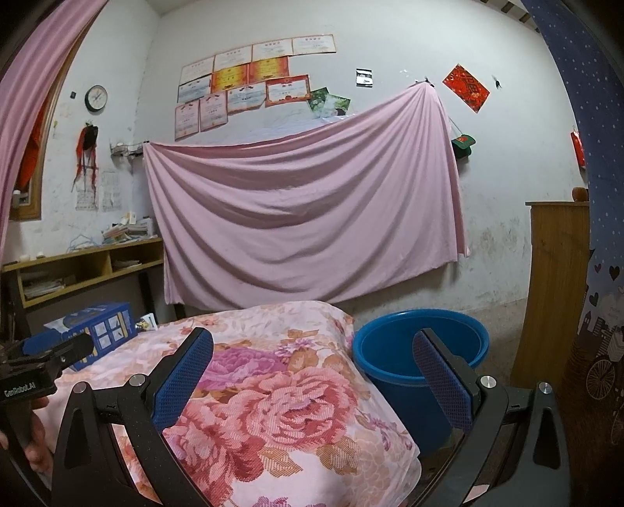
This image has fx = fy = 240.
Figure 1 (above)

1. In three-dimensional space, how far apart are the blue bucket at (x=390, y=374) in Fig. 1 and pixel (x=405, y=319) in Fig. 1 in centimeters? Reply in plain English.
Best guess: 23.1cm.
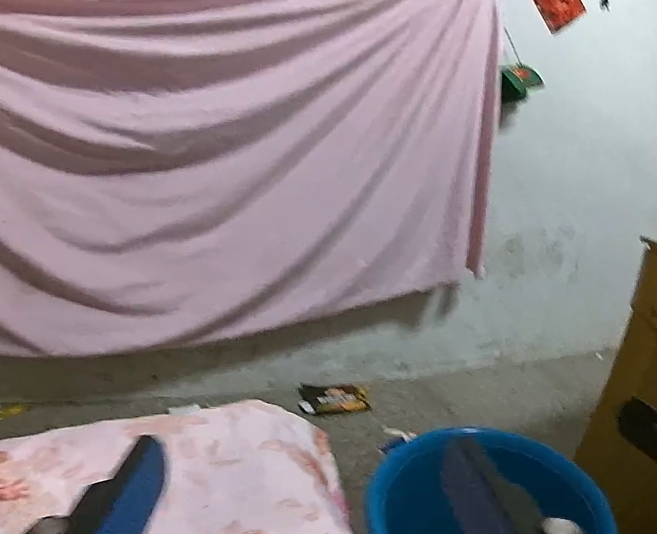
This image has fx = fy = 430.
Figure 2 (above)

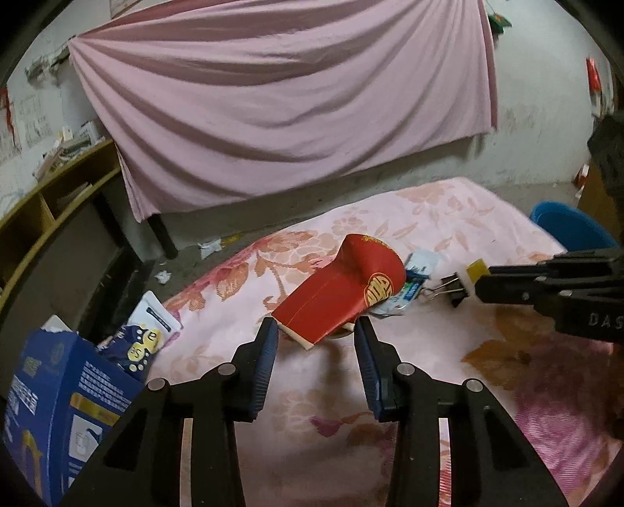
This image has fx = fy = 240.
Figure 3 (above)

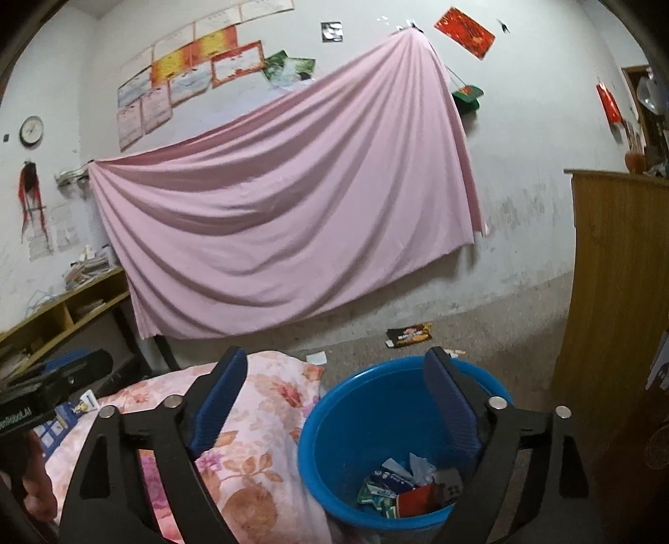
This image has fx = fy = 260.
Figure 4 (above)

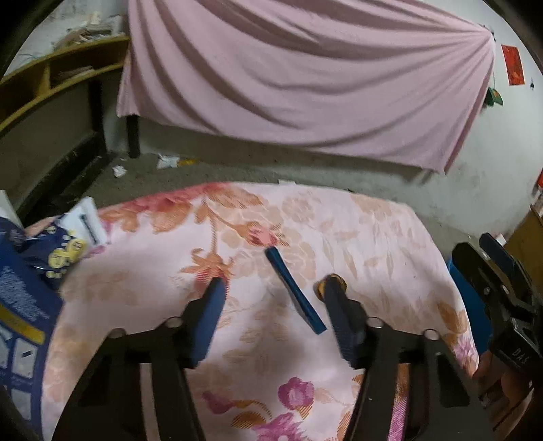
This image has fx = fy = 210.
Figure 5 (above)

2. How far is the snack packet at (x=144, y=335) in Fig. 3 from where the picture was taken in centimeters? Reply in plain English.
13.2cm.
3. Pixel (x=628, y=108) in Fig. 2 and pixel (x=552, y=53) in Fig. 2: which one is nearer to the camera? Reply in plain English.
Should be pixel (x=552, y=53) in Fig. 2.
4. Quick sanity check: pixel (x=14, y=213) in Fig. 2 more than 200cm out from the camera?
no
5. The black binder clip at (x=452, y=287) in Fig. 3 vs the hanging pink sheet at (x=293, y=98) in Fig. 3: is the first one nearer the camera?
yes
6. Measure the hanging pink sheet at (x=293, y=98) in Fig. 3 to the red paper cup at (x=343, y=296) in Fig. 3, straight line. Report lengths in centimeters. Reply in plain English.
It comes to 89.2cm.
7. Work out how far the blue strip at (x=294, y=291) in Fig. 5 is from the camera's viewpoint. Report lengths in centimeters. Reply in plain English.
Roughly 14.8cm from the viewpoint.
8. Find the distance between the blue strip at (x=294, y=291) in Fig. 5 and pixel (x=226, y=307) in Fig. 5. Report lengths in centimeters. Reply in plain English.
They're about 5.1cm apart.
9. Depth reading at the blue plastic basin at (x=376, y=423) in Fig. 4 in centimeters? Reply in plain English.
Maybe 37.6cm.
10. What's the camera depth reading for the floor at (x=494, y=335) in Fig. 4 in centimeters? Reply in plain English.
Close to 98.6cm.
